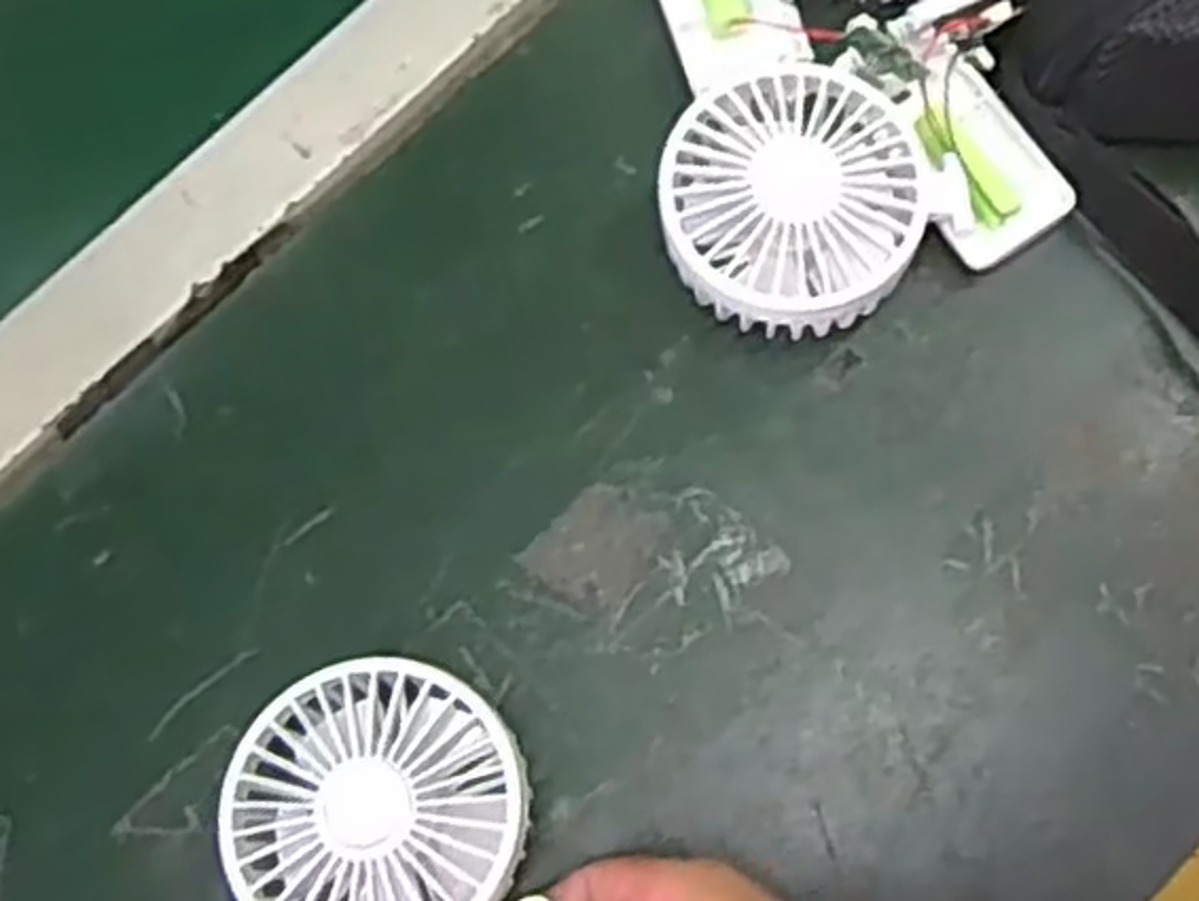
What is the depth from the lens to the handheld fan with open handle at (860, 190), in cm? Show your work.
Edge pixels: (657, 195), (1076, 198)
Real size across the line of sight ~ 14.4 cm
Apparent size = sqrt((1076 - 657)**2 + (198 - 195)**2) = 419 px
Focal length ~ 1310 px
Depth = focal length * real size / apparent size = 1310 * 14.4 / 419 = 45.0 cm
